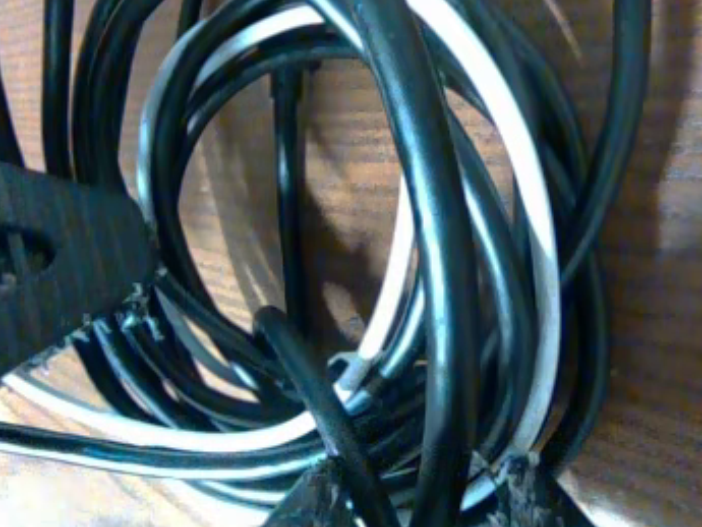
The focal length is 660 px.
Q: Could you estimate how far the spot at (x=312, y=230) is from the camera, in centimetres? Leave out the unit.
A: 14.1
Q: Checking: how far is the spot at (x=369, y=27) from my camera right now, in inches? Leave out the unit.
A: 2.9
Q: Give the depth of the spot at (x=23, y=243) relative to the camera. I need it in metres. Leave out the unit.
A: 0.102
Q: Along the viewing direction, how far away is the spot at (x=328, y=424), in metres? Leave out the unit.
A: 0.096
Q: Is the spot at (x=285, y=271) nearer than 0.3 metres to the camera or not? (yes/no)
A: yes
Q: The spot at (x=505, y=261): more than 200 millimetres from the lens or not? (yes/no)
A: no
